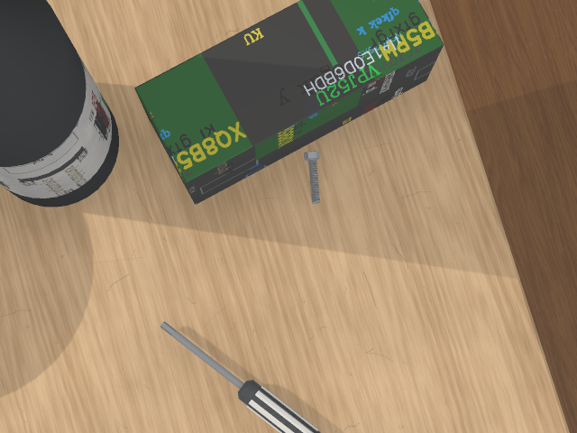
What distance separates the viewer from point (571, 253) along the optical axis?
163.8cm

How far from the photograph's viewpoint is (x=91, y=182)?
84.1cm

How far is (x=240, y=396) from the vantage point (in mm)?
839

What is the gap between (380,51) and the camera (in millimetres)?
788

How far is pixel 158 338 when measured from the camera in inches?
33.73

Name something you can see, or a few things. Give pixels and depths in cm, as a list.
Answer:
- bolt (313, 174): 86.6 cm

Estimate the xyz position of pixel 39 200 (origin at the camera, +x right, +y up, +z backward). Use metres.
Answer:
(-0.161, 0.010, -0.840)

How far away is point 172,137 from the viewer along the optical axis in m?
0.780

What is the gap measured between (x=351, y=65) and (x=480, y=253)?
0.549 ft

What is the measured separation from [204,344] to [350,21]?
0.233 m

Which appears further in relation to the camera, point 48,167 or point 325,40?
point 325,40

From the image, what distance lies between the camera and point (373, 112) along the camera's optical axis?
0.879m

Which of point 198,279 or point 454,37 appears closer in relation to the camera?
point 198,279

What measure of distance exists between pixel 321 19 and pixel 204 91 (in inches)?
3.31

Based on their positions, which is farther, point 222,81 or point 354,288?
point 354,288

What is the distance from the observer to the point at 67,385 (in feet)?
2.795

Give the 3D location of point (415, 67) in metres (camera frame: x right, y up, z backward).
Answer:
(0.079, 0.093, -0.812)

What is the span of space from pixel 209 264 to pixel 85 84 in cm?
19.0
